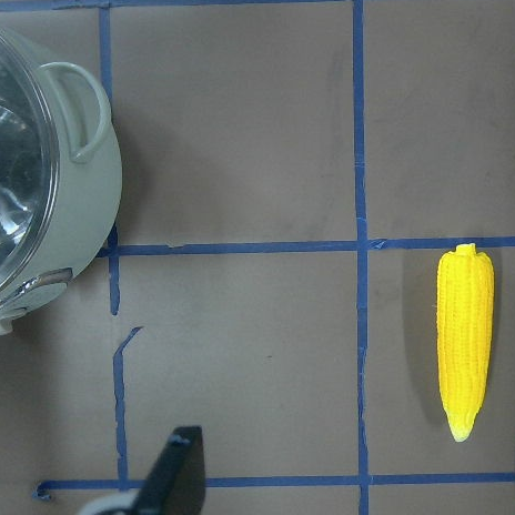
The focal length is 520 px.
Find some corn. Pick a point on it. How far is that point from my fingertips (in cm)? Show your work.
Where the fingertips would meet: at (357, 435), depth ≈ 16.0 cm
Corn: at (465, 271), depth ≈ 46.0 cm
Ahead = object depth - fingertip depth = 46.0 - 16.0 = 30.0 cm
Right of the fingertips ≈ 12.0 cm
Down from the fingertips ≈ -3.9 cm
Distance = √(ahead² + right² + down²) = √(30.0² + 12.0² + (-3.9)²) = 32.5 cm
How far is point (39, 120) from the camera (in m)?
0.36
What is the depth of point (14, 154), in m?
0.45
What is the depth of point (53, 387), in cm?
51.3
